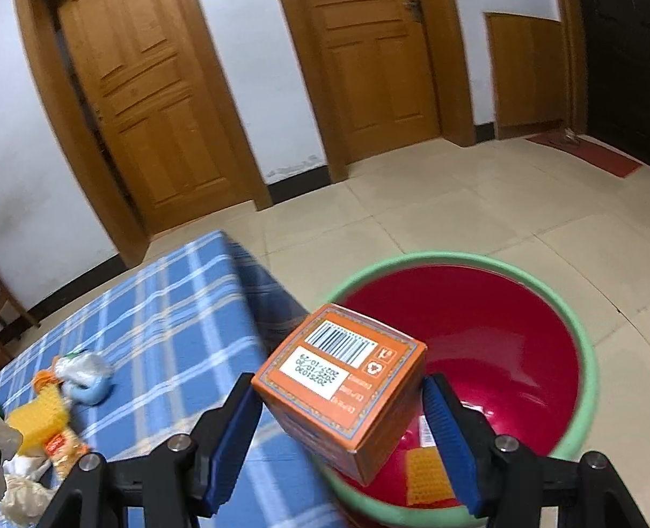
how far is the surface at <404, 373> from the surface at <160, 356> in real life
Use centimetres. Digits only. 25.8
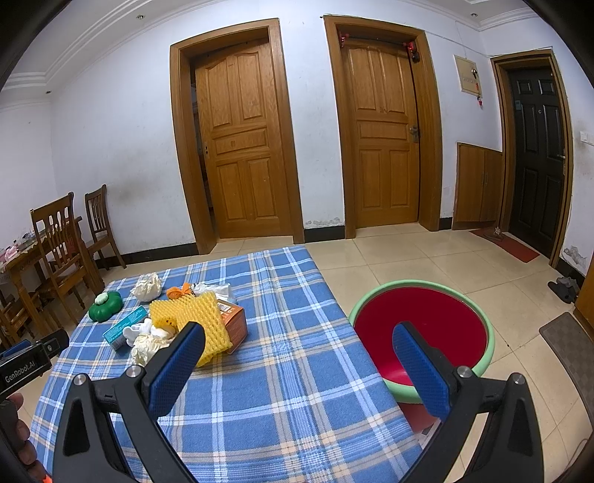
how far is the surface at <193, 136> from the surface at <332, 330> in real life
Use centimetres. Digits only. 208.9
